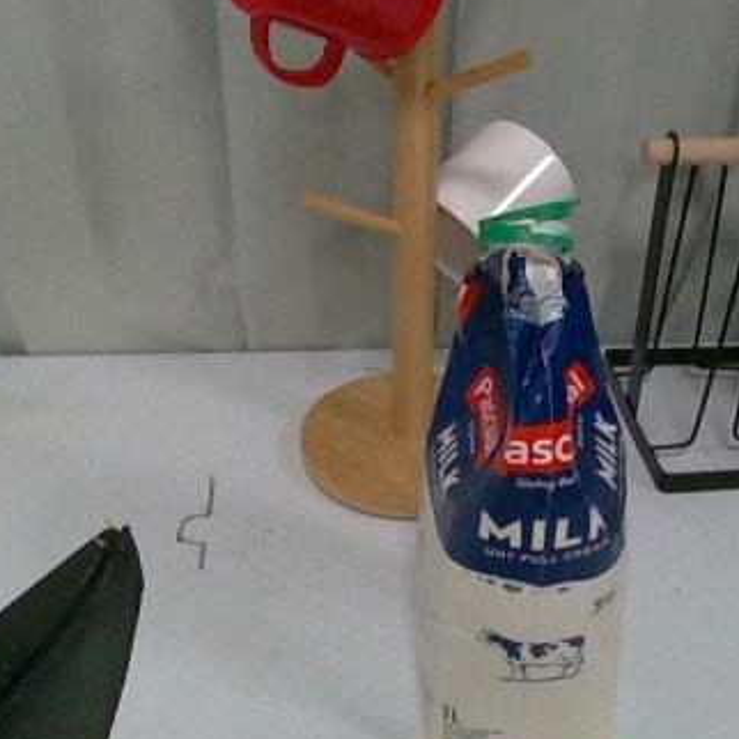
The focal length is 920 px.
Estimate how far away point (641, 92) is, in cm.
51.5
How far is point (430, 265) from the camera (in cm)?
46.0
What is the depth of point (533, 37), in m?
0.483
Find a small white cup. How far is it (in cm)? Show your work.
Position in the image: (503, 170)
Opposite edges: (437, 229), (550, 146)
Span in pixels = √((550 − 437)² + (229 − 146)²) = 140 px
True span ≈ 7.5 cm
Depth = focal length × true span / span in pixels = 920 × 7.5 / 140 = 49.3 cm
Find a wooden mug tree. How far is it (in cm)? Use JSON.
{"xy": [361, 439], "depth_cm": 51.7}
